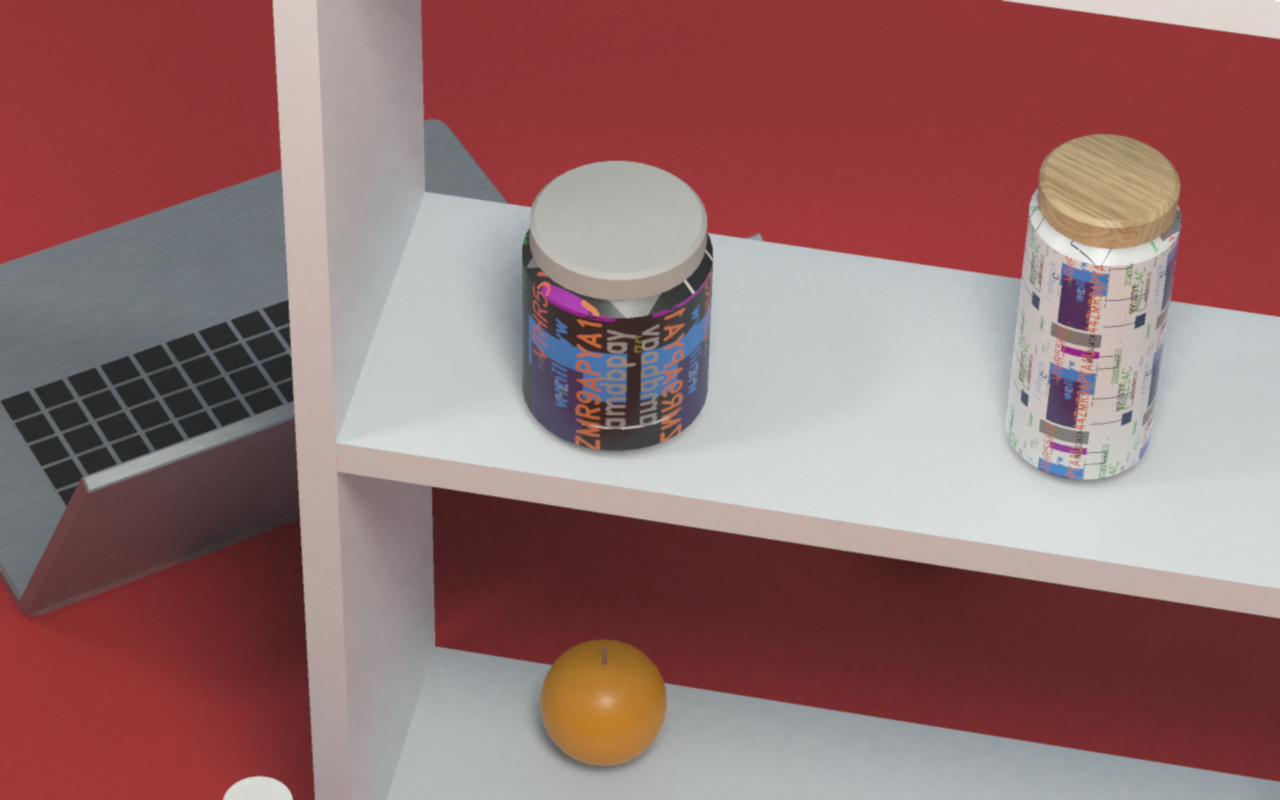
lens-to-jar @ (616, 306) distance:
173 centimetres
range to point (878, 670):
214 centimetres
point (1002, 688) distance to camera:
213 centimetres
